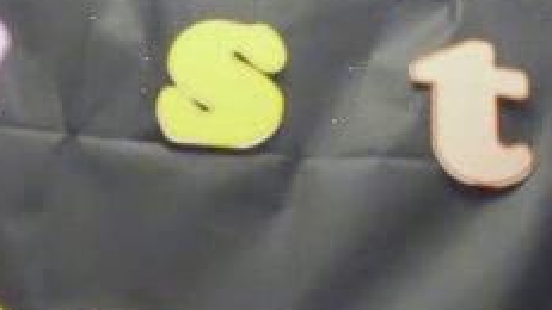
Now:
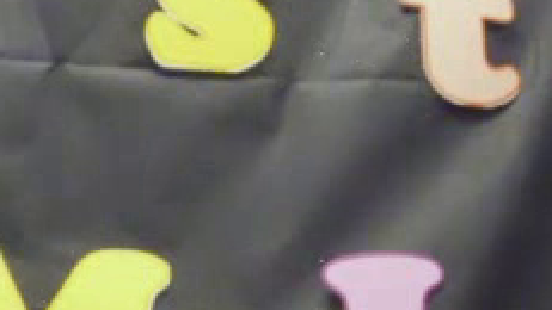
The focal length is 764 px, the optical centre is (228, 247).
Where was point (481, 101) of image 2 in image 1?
[490, 180]
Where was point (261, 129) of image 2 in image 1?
[267, 206]
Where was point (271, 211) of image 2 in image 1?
[272, 286]
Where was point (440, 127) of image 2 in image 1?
[448, 206]
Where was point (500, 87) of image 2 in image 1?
[511, 166]
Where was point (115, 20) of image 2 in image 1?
[129, 93]
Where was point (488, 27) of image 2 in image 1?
[502, 104]
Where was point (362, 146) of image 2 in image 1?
[367, 224]
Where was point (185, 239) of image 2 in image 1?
out of view
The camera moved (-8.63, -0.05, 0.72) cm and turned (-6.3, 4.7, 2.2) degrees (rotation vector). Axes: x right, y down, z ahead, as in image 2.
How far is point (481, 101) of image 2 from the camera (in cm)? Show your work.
Match in image 1: (490, 180)
Lens distortion: too large to triangulate
Estimated depth ≈ 106.5 cm
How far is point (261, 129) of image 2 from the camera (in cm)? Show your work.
Match in image 1: (267, 206)
Lens distortion: too large to triangulate
Estimated depth ≈ 106.1 cm
